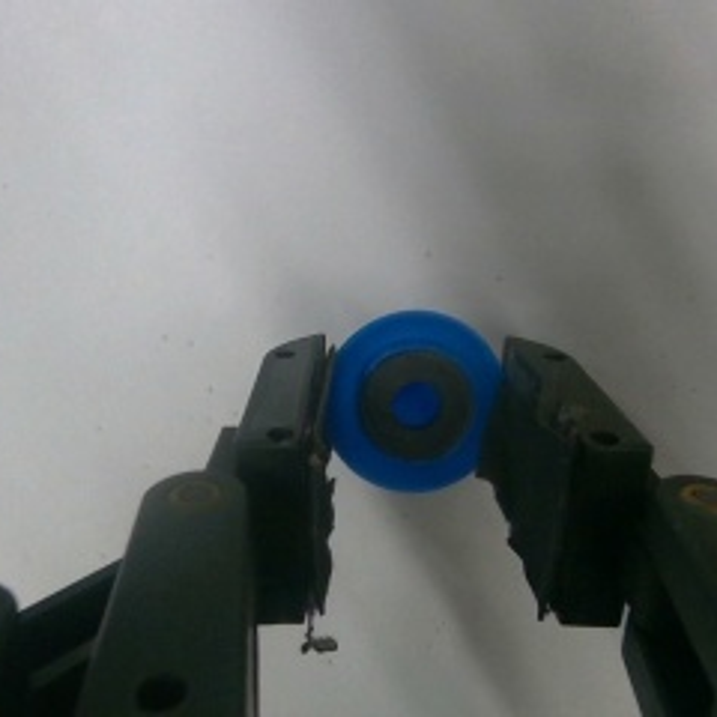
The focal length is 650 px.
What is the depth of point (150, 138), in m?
0.126
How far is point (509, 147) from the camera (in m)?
0.126
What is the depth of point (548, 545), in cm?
7.6
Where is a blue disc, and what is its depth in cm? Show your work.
Pixel: (413, 389)
Edges: (388, 485), (431, 311)
Span in pixels = sqrt((431 - 388)**2 + (485 - 311)**2) = 179 px
True span ~ 2.4 cm
Distance = focal length * true span / span in pixels = 650 * 2.4 / 179 = 8.7 cm
